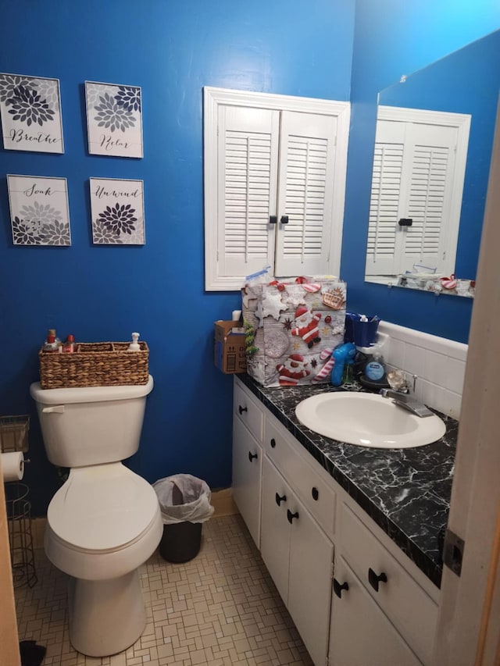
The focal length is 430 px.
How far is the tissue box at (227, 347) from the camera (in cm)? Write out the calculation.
Edge pixels: (229, 320), (230, 374)
True size ≈ 24.4 cm
Size in the image = √((230 − 229)² + (374 − 320)²) = 54 px
Distance = focal length × true size ÷ size in the image = 430 × 24.4 ÷ 54 = 194.3 cm
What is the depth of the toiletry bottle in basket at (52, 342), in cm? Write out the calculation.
Edge pixels: (51, 329), (51, 352)
True size ≈ 9.7 cm
Size in the image = 352 − 329 = 23 px
Distance = focal length × true size ÷ size in the image = 430 × 9.7 ÷ 23 = 181.3 cm
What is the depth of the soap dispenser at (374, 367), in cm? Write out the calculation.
Edge pixels: (375, 353), (375, 382)
True size ≈ 11.5 cm
Size in the image = 382 − 353 = 29 px
Distance = focal length × true size ÷ size in the image = 430 × 11.5 ÷ 29 = 170.5 cm
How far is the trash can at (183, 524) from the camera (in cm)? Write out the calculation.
Edge pixels: (180, 473), (188, 562)
True size ≈ 39.6 cm
Size in the image = √((188 − 180)² + (562 − 473)²) = 89 px
Distance = focal length × true size ÷ size in the image = 430 × 39.6 ÷ 89 = 191.3 cm
